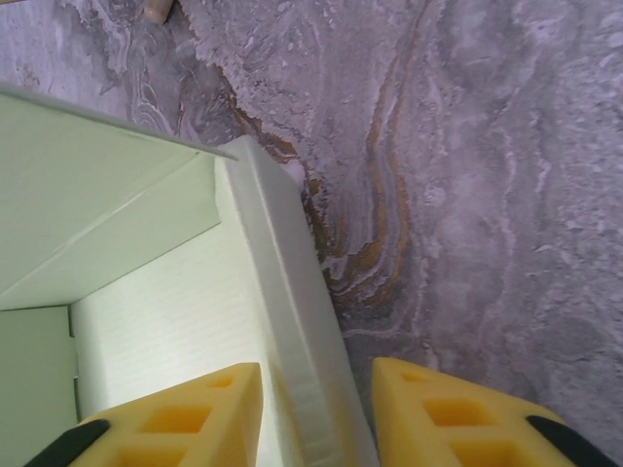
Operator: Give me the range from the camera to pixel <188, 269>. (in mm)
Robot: 153 mm
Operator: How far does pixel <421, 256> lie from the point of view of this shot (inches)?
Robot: 4.5 in
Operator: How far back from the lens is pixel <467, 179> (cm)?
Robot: 10.9 cm
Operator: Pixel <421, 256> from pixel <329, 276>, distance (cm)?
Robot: 3.1 cm
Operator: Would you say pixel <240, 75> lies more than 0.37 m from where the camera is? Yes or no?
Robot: No
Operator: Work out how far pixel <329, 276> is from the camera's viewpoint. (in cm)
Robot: 12.7 cm
